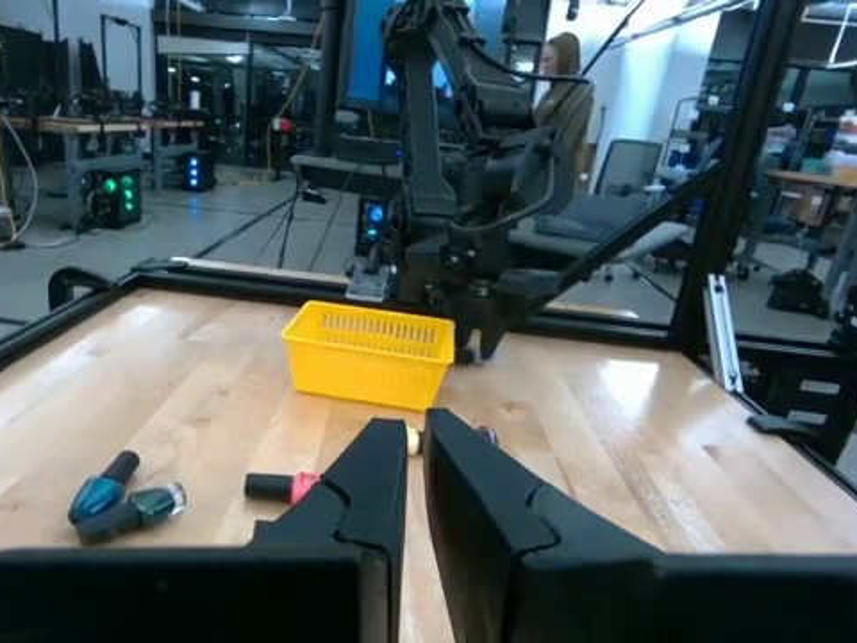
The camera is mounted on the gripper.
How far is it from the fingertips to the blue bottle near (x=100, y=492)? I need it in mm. 301
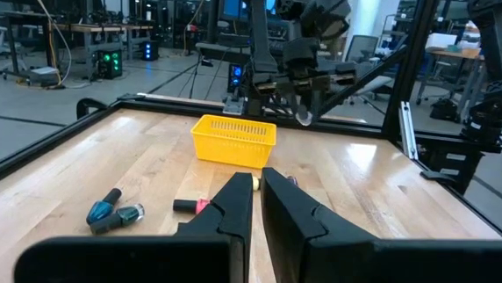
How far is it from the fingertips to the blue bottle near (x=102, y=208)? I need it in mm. 301
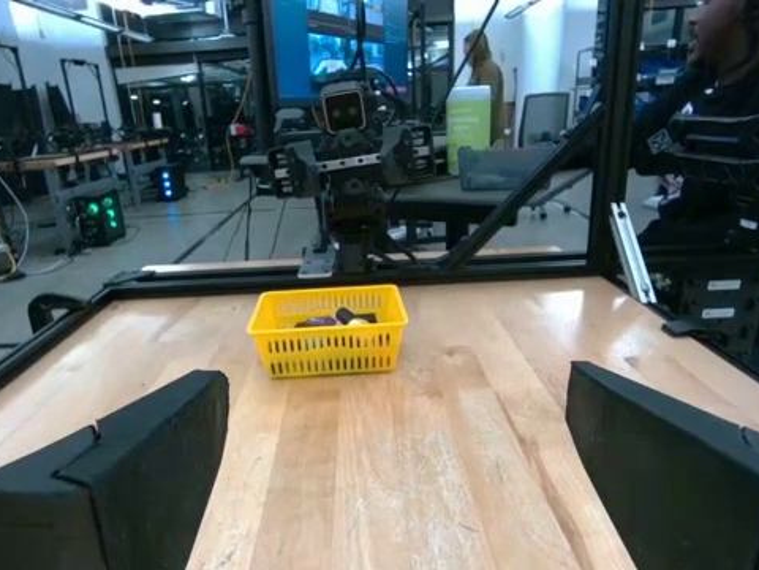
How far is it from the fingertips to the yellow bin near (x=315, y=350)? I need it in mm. 383
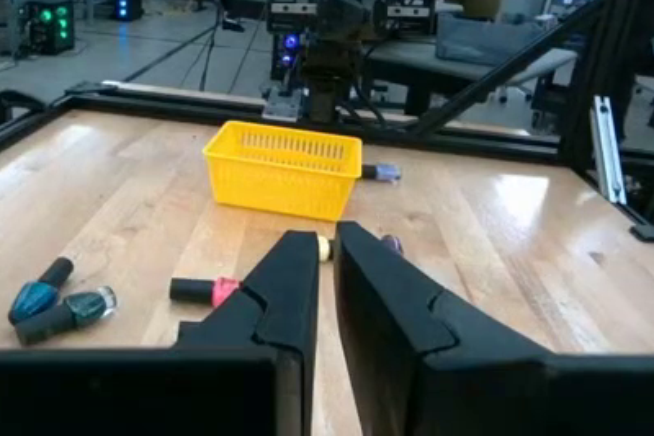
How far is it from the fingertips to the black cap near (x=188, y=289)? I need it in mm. 288
